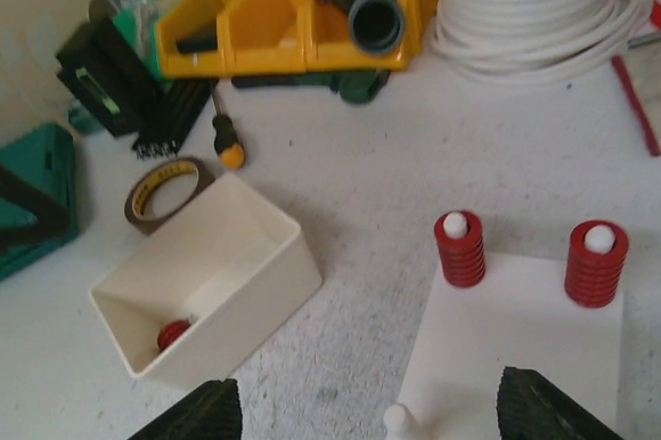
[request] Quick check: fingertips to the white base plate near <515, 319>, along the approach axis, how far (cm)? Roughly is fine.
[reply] ~17 cm
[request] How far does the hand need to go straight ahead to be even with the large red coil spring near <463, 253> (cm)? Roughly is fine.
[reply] ~17 cm
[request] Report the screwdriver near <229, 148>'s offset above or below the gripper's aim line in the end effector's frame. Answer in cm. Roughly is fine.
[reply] 5 cm down
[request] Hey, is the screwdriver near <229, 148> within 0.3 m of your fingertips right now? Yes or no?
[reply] no
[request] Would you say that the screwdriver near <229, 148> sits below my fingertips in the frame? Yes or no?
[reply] no
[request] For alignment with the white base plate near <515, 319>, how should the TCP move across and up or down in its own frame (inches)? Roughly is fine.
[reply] 4 in to the right, 4 in down
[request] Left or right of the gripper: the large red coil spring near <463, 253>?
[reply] right
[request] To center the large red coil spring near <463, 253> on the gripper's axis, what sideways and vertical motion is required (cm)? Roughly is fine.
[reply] 6 cm to the right, 5 cm down
